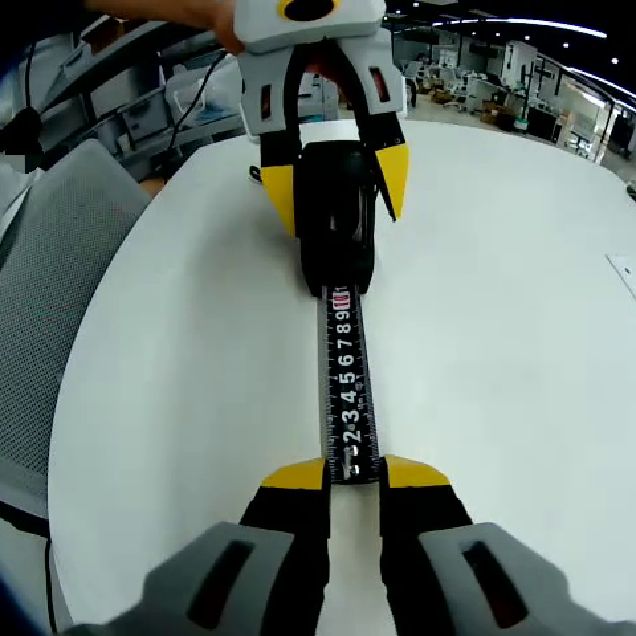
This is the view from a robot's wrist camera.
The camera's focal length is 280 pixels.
Not the length, the width: how wide is the tape measure? -> ~21 millimeters
Report the depth value at the tape measure. -> ~124 millimeters
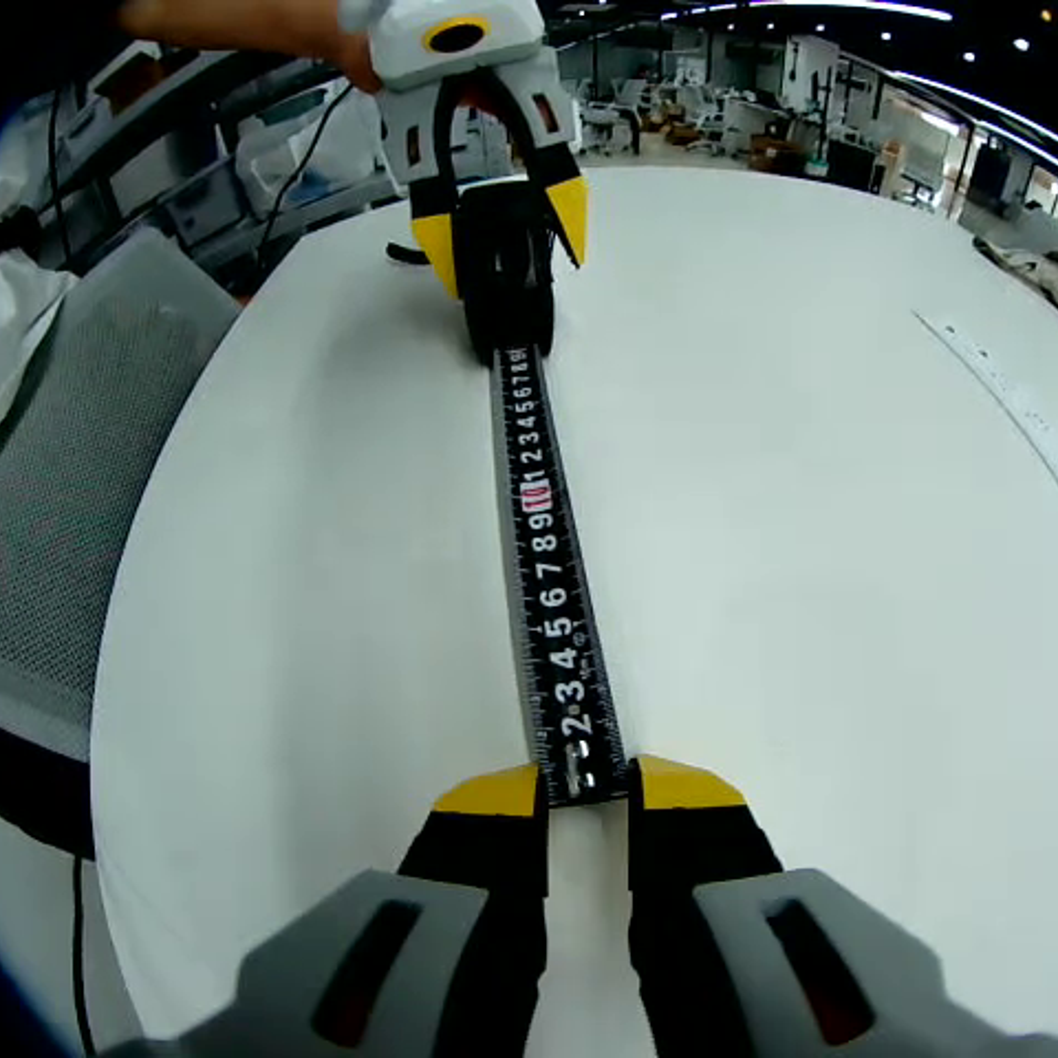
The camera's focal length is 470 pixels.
Report the depth value at the tape measure at column 580, row 759. -> ~114 millimeters
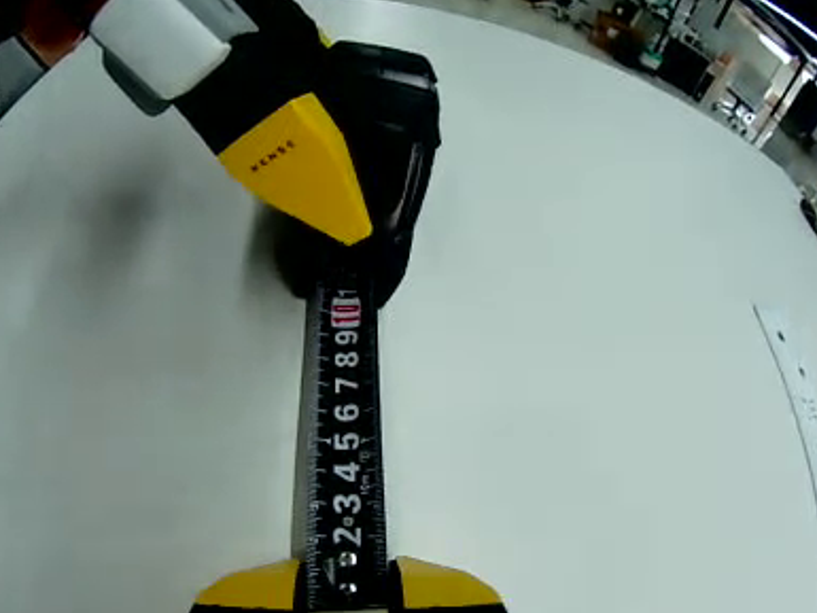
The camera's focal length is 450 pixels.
Report the depth value at the black tape measure at column 346, row 488. -> ~124 millimeters
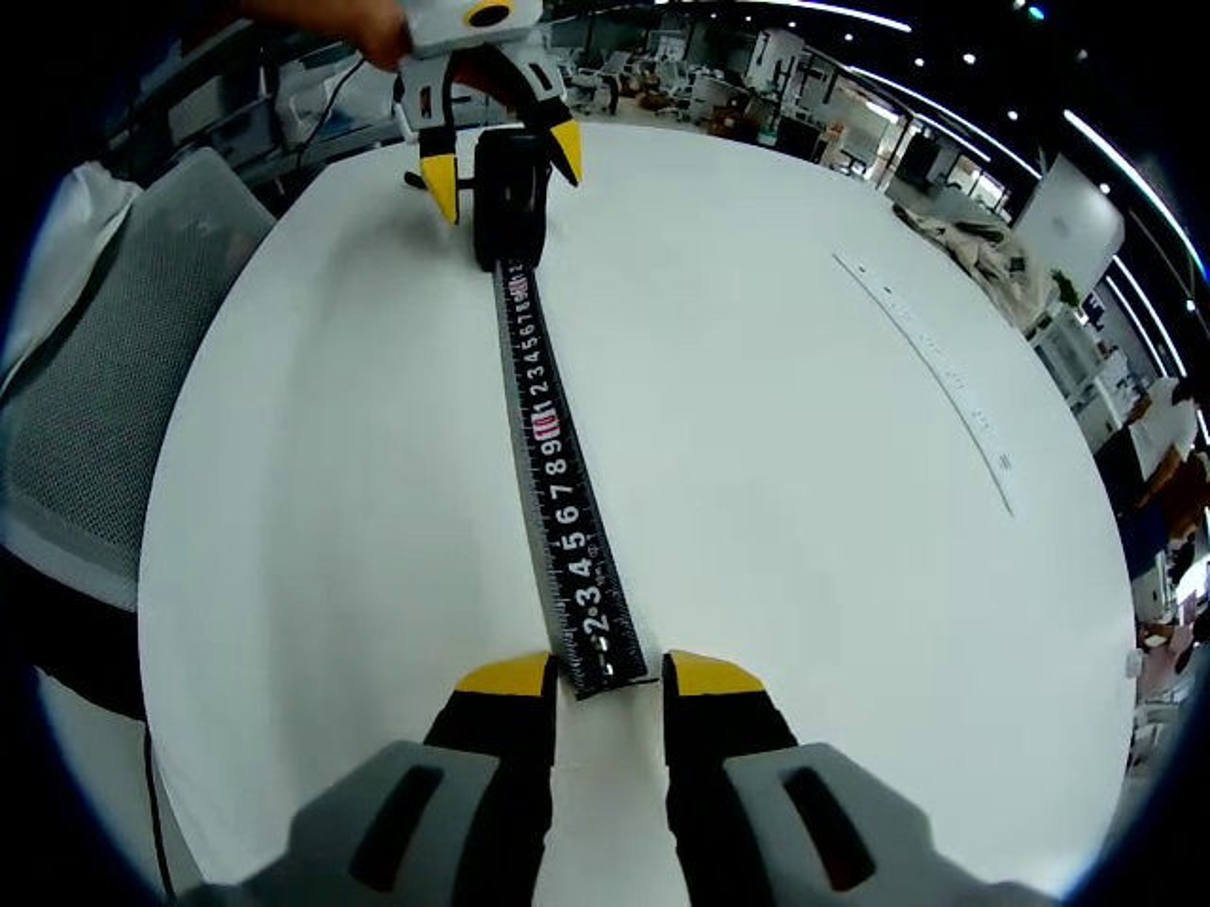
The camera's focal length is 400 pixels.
Report the depth value at the tape measure. -> ~120 millimeters
